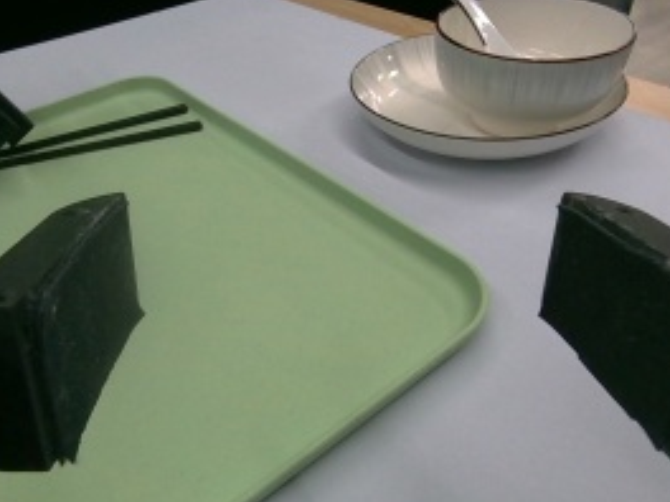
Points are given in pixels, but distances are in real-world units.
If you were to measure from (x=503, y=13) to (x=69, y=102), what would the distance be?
0.337 m

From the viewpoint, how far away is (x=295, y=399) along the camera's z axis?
22.0 cm

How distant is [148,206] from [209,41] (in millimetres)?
300

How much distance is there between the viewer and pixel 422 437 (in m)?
0.207

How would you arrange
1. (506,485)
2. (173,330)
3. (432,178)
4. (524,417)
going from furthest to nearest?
(432,178) → (173,330) → (524,417) → (506,485)

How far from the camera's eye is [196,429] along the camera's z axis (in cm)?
21.2

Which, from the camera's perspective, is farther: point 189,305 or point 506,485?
point 189,305

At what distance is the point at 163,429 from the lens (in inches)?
8.36

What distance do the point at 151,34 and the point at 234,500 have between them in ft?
1.797

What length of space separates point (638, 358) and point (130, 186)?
12.59 inches

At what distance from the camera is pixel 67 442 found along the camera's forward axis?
0.245 feet

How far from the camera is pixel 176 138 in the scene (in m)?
0.393

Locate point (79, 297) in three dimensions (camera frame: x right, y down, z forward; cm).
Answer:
(-3.7, 0.7, 7.9)

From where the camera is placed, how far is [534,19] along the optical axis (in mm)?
374

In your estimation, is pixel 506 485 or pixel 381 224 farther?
pixel 381 224

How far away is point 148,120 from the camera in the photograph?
0.417 m

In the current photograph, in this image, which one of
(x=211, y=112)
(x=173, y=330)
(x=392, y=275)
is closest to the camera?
(x=173, y=330)

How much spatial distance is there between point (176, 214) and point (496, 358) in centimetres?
19.5

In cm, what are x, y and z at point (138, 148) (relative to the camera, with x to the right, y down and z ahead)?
(-14.0, -7.3, 38.6)

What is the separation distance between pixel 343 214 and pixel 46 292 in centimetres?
24.8

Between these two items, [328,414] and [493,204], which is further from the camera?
[493,204]

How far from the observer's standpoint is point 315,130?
0.400 m

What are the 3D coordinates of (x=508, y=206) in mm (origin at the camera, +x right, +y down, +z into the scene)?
(98, -25, 316)
